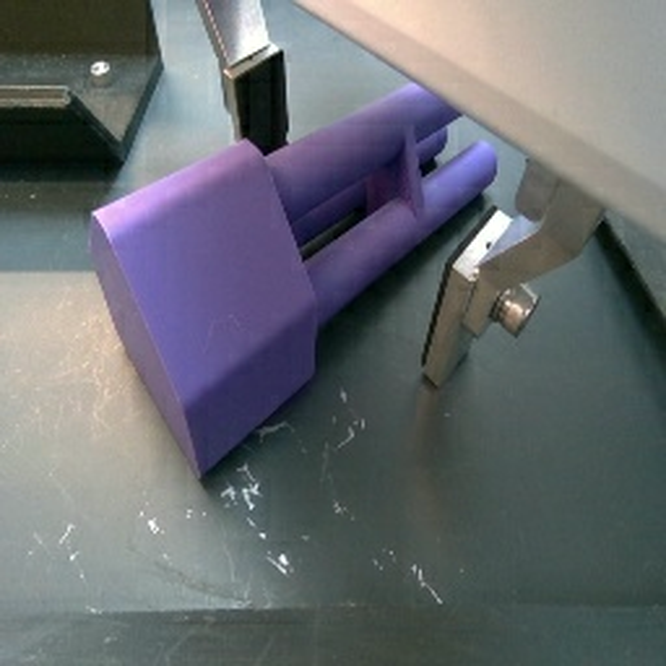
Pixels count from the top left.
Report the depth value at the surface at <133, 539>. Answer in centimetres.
10.3 cm
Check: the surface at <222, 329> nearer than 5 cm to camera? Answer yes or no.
no
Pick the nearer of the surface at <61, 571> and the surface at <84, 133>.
the surface at <61, 571>
